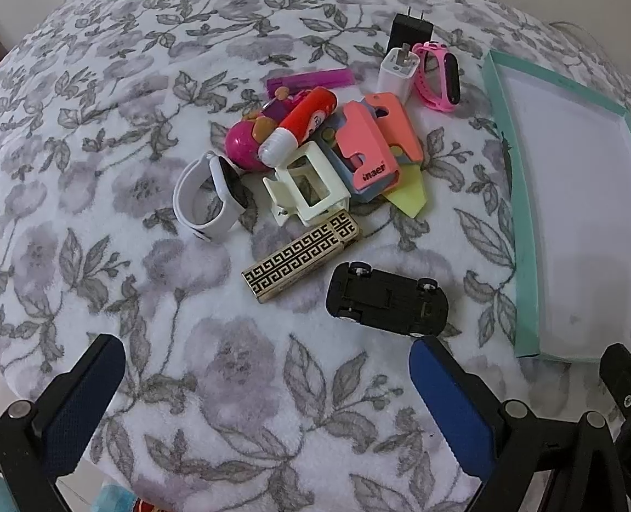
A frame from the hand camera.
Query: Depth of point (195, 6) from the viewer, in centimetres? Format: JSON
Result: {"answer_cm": 35.2}
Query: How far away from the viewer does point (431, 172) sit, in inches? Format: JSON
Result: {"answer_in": 10.0}
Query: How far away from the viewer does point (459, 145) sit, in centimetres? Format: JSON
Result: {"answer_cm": 26.4}
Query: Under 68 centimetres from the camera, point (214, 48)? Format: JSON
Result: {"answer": true}
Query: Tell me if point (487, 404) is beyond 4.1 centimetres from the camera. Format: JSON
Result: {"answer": true}
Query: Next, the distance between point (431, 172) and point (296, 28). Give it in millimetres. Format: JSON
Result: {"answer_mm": 232}
